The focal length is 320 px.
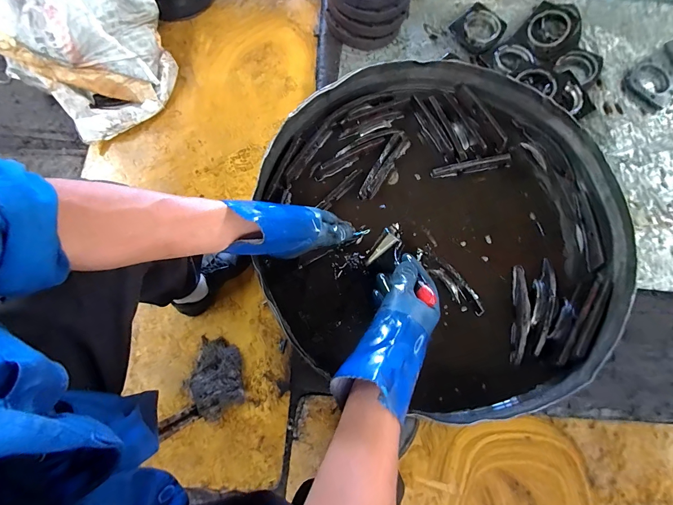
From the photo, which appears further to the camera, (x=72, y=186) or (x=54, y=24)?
(x=54, y=24)

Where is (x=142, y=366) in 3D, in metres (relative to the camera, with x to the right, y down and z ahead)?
(-0.489, 0.288, 0.814)

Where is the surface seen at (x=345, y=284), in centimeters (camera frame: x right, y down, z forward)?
(1.5, 5.2, 52.6)

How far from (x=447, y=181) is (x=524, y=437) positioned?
0.67 metres

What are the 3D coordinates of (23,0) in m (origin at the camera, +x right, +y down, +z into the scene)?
(-0.779, -0.629, 0.805)

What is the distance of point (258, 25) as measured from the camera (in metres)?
1.12

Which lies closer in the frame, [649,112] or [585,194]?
[585,194]

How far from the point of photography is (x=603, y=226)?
1.708 ft

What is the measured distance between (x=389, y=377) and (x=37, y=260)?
0.34 m

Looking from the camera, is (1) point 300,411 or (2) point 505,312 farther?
(1) point 300,411

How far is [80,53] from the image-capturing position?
87.1cm

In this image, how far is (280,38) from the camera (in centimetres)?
109.2

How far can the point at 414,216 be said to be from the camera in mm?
558

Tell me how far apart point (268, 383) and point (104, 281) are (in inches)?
20.31

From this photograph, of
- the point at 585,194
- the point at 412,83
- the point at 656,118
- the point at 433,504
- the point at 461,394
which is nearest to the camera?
the point at 461,394

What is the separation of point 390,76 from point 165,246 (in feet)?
1.62

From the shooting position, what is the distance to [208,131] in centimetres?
101.0

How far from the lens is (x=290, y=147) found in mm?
567

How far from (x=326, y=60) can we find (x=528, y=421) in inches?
46.88

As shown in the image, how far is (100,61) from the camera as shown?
0.91m

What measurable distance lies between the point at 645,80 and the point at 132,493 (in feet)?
5.17

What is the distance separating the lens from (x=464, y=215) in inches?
21.65

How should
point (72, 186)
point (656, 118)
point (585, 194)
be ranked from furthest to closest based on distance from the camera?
point (656, 118), point (585, 194), point (72, 186)
